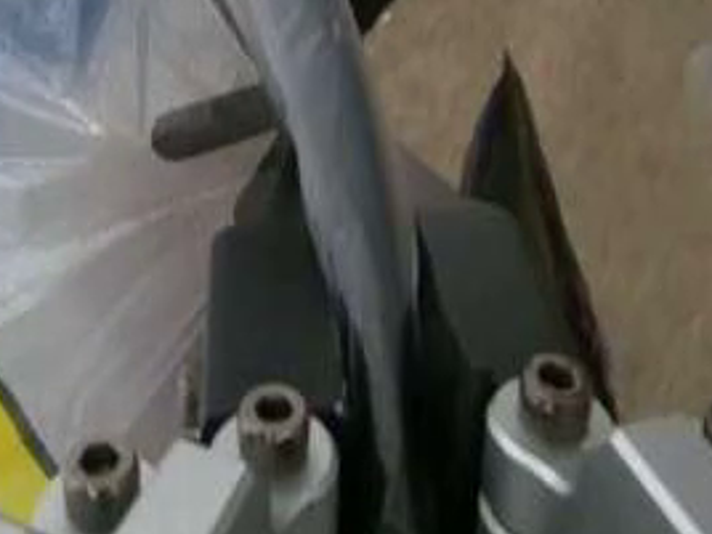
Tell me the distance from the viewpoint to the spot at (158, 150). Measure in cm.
That's 14.4 cm.
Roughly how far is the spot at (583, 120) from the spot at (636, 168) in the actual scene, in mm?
My estimate is 37 mm.
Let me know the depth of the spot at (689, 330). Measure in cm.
The spot at (689, 330) sits about 44.5 cm away.
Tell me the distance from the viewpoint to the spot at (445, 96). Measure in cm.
54.9 cm.
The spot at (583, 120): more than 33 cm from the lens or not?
yes
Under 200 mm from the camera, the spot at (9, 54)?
yes
